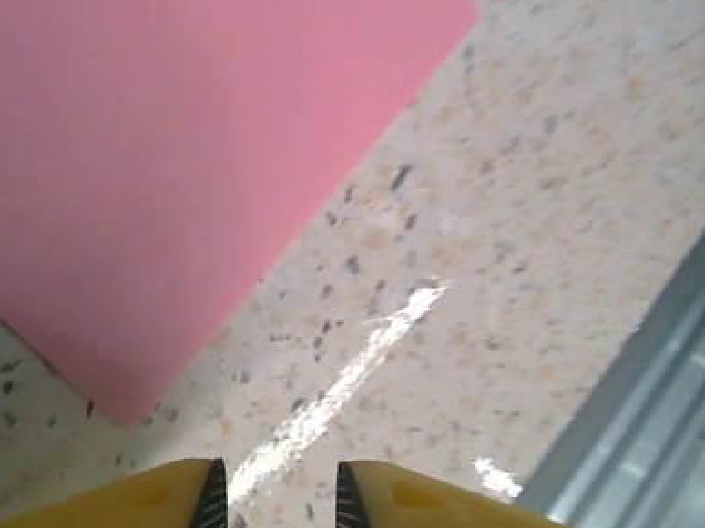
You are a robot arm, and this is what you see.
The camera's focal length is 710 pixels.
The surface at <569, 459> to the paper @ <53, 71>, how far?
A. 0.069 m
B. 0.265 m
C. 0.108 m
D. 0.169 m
D
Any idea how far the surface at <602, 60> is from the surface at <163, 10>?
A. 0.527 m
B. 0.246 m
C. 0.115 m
C
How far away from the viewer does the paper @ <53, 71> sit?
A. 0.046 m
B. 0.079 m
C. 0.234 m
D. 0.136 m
B
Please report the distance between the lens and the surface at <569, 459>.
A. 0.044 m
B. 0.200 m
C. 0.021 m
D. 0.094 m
B
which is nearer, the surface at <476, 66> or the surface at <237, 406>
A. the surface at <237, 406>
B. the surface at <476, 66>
A
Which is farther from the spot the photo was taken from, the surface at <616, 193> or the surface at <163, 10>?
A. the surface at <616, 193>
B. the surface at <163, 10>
A
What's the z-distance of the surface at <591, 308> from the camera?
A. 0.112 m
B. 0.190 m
B
